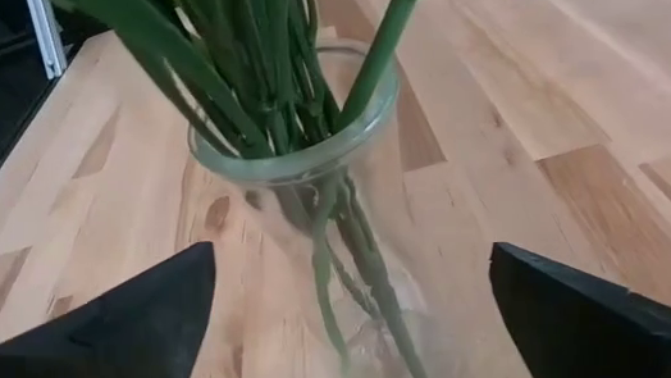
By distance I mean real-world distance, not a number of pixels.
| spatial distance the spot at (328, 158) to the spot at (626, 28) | 30.4 cm |
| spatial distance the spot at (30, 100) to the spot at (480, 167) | 54.2 cm |
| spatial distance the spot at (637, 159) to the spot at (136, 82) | 46.1 cm |
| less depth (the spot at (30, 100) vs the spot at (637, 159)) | the spot at (637, 159) |
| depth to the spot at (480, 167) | 24.8 cm |
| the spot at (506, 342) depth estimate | 17.9 cm |
